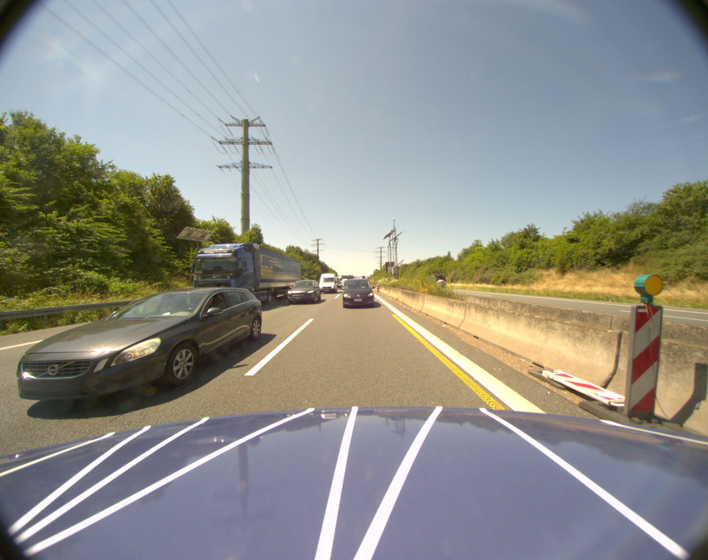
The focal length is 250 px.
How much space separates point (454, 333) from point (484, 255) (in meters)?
58.4

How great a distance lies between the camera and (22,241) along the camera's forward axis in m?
12.8

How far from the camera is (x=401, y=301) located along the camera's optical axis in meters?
15.9

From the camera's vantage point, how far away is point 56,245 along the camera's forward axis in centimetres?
1471

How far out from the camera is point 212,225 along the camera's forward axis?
3705cm

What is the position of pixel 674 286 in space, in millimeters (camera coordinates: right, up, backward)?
(25251, -317, -19676)

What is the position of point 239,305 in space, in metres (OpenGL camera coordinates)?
(-2.82, -0.54, -6.06)

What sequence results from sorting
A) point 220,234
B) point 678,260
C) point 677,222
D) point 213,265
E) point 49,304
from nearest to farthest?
point 49,304 → point 213,265 → point 678,260 → point 677,222 → point 220,234

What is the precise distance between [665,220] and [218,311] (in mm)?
35860

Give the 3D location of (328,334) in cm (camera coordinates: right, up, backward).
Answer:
(-84, -160, -778)

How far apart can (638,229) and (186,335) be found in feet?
126

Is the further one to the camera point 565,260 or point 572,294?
point 565,260

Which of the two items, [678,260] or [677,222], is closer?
[678,260]

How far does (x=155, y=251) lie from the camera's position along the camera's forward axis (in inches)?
911

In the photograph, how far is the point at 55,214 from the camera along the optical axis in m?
17.3

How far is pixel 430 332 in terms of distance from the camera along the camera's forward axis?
7529mm

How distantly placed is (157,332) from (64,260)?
1818 cm

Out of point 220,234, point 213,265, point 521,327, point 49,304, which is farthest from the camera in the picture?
point 220,234

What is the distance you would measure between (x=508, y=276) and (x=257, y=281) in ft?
130

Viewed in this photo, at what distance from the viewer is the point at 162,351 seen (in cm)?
349

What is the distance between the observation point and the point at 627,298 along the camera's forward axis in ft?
62.8

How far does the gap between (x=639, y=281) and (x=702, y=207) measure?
318 inches
